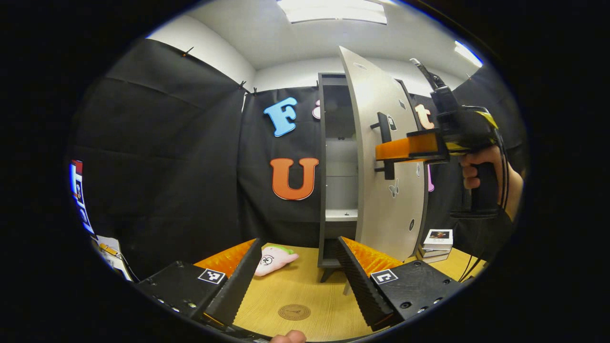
### For this image, is the camera closer to point column 342, row 68 or not, when compared with point column 270, row 232?
no

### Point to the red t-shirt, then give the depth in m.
I can't see the red t-shirt here.

### Find the pink plush toy. Give the pixel, then the depth in m.
column 276, row 259, 0.539 m

### camera to the tall dark cabinet distance pls
Measure in m. Answer in a sentence.
It's about 0.476 m away.

